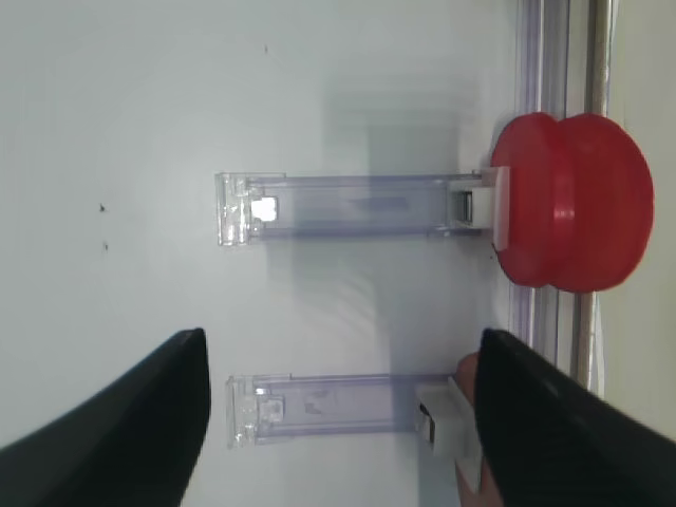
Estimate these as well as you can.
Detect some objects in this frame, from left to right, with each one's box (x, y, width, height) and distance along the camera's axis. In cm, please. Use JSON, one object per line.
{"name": "clear plastic strip", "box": [215, 173, 267, 73], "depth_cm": 28.4}
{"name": "red round plastic object", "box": [491, 113, 84, 174], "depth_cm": 22.3}
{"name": "reddish-brown object", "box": [491, 113, 163, 179], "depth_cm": 22.2}
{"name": "red round plastic object", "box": [550, 114, 104, 178], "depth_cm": 21.8}

